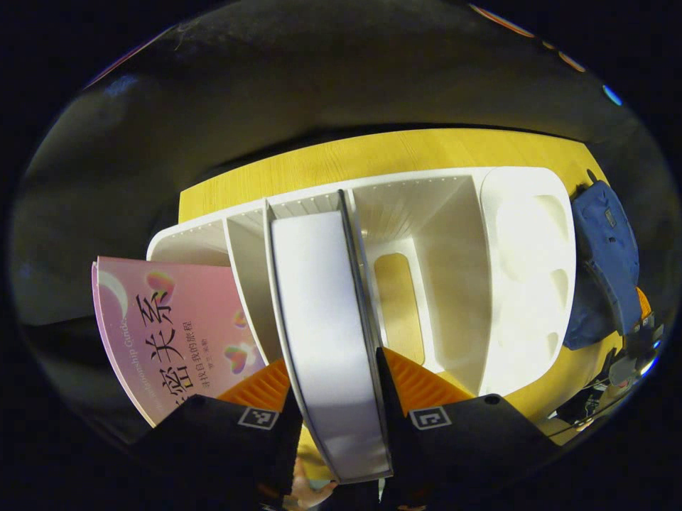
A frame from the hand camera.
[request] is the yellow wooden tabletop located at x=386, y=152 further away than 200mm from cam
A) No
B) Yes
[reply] B
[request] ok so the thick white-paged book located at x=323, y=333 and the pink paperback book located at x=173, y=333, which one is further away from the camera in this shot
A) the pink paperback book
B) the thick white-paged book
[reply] A
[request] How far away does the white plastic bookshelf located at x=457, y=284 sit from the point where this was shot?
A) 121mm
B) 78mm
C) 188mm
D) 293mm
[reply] C
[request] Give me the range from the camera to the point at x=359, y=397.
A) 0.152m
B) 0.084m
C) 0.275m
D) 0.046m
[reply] B
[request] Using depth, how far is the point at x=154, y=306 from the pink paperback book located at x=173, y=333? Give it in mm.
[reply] 26mm.
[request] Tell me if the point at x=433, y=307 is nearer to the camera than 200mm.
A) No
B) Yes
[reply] A
